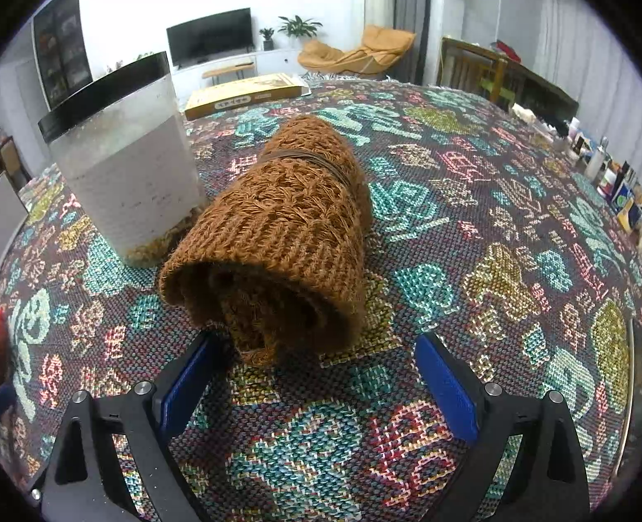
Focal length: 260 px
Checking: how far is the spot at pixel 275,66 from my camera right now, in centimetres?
Roughly 189.5 centimetres
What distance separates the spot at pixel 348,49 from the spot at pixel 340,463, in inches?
Roughly 107.5 inches
